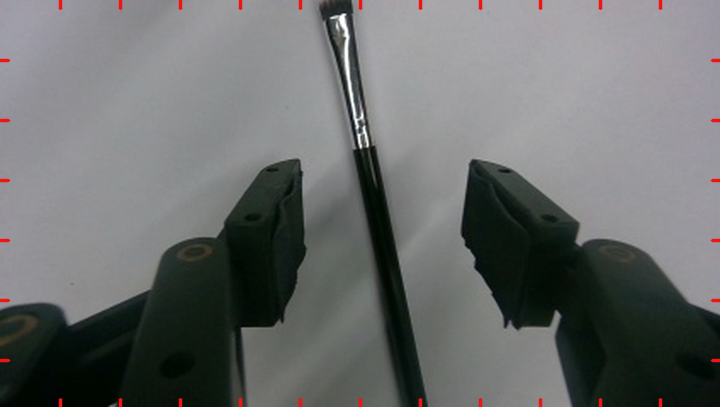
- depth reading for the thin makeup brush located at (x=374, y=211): 123 millimeters
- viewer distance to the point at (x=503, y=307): 85 millimeters
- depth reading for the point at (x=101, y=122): 112 millimeters
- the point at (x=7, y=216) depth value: 110 millimeters
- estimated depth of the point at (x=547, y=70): 129 millimeters
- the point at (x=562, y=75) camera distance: 130 millimeters
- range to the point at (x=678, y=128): 137 millimeters
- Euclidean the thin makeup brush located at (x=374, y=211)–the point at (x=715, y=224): 135 millimeters
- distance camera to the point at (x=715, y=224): 142 millimeters
